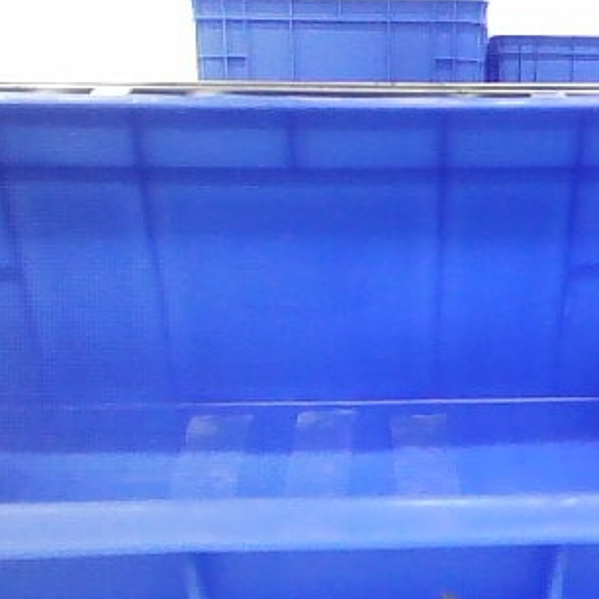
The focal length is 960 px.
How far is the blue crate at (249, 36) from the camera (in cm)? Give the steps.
Real size ≈ 42.4 cm
Edge pixels: (196, 37), (485, 41)
Size in pixels = √((485 - 196)² + (41 - 37)²) = 289 px
Depth = focal length × real size / size in pixels = 960 × 42.4 / 289 = 140.8 cm
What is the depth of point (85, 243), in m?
0.461
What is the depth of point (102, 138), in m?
0.436
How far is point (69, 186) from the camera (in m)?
0.447
